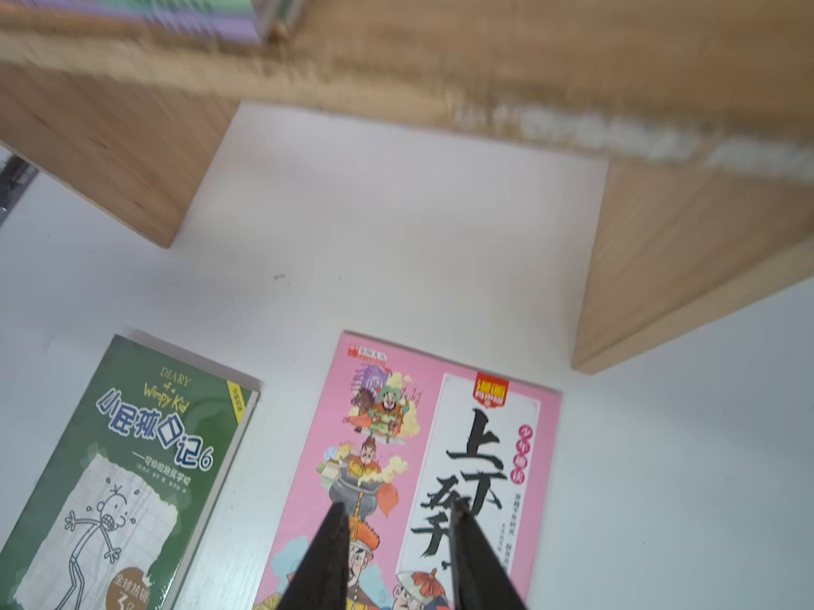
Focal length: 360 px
sideways offset the pink cartoon book at (427,433) vs gripper
1) 22 millimetres to the right
2) 22 millimetres to the left
1
What's the left-right and up-down distance between where the gripper is pointing and the green book at (85,578)?
1) 232 millimetres to the right, then 196 millimetres down
2) 232 millimetres to the left, then 196 millimetres up
3) 232 millimetres to the right, then 196 millimetres up
4) 232 millimetres to the left, then 196 millimetres down
4
how far till the fingertips are even with the green book at (85,578)
1) 96 millimetres
2) 45 millimetres
1
300 millimetres forward along the gripper axis — would that still leave it short of the pink cartoon book at (427,433)?
1) Yes
2) No
2
